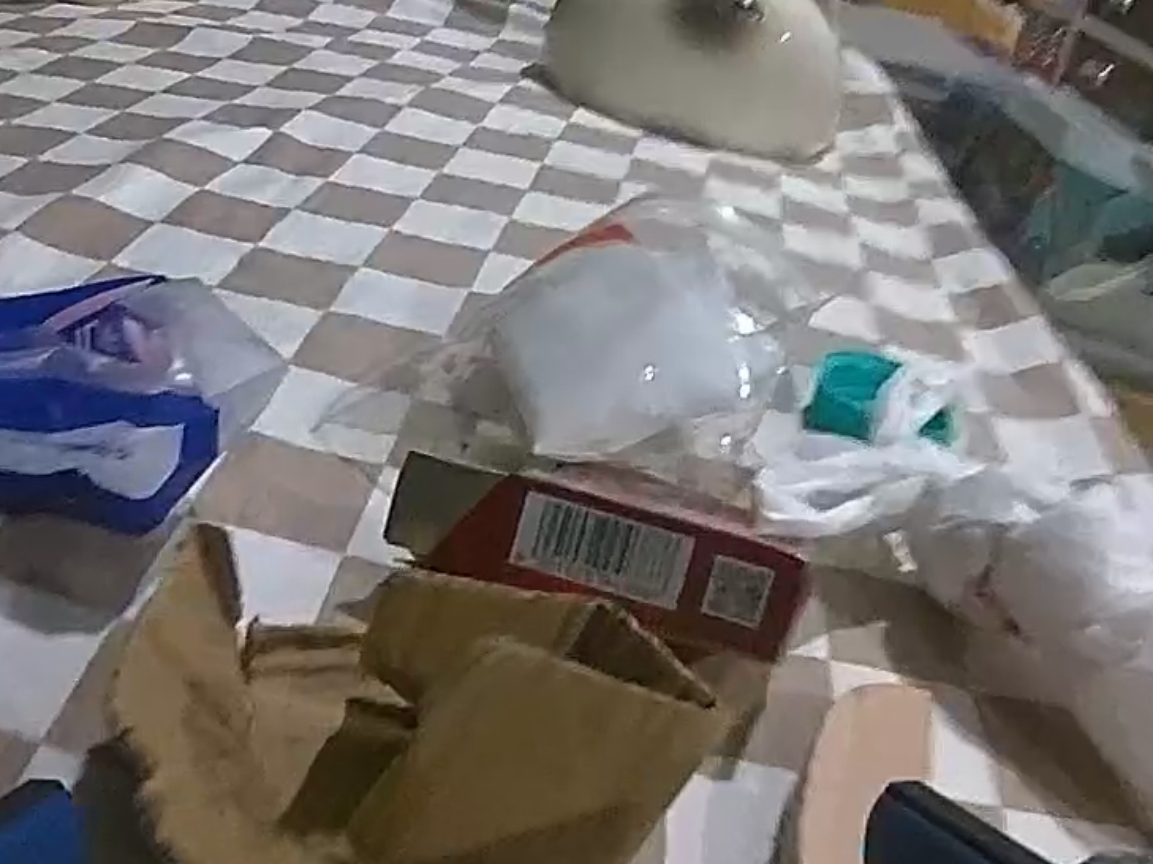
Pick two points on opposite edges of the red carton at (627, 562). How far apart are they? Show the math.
Real size ≈ 8.9 cm
Endpoints: (394, 496), (798, 611)
Size in pixels = √((798 − 394)² + (611 − 496)²) = 420 px
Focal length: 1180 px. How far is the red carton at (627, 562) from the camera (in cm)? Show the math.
Depth = focal length × real size ÷ size in pixels = 1180 × 8.9 ÷ 420 = 25.0 cm
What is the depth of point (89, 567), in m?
0.25
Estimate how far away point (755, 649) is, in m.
0.23
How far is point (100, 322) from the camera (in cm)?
25.0
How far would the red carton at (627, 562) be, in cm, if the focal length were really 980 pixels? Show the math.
Depth = focal length × real size ÷ size in pixels = 980 × 8.9 ÷ 420 = 20.8 cm
